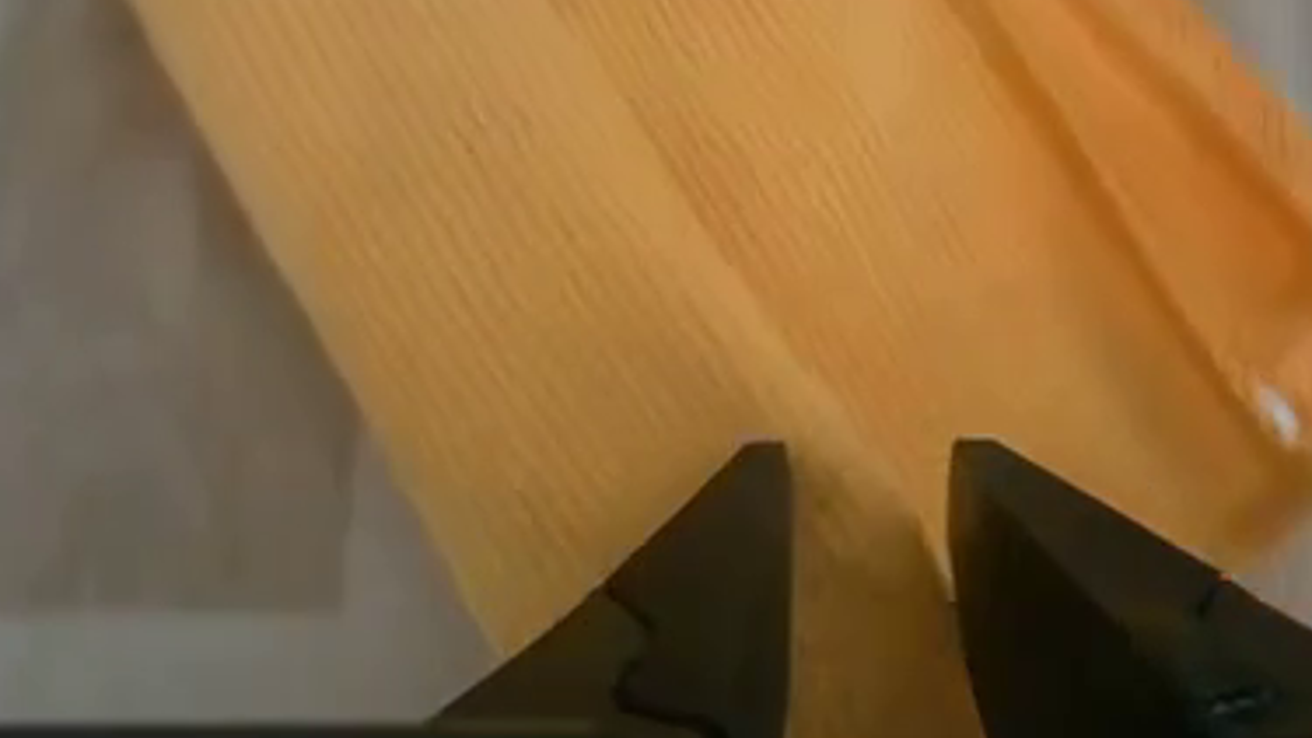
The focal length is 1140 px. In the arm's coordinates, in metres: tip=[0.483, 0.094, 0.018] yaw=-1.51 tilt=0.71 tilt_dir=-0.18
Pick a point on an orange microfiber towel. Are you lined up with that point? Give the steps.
Orange microfiber towel: at (743, 138)
Where the gripper would land, going straight down: (789, 519)
Gap right in the picture: about -0.007 m
Gap up in the picture: about 0.049 m
Picture right, in the arm's axes = (cos(yaw), sin(yaw)) = (cos(-1.51), sin(-1.51)) = (0.061, -0.998)
Picture up, in the arm's axes = (-sin(yaw), cos(yaw)) = (0.998, 0.061)
Move = gap right * picture right + gap up * picture up = -0.007 * (0.061, -0.998) + 0.049 * (0.998, 0.061) = (0.048, 0.010) m
Target = tip + move = (0.483, 0.094) + (0.048, 0.010) = (0.531, 0.104) m
Length of the move = sqrt(0.048^2 + 0.010^2) = 0.049 m
Lined up (within 0.02 m)? 0.049 >= 0.02, so no
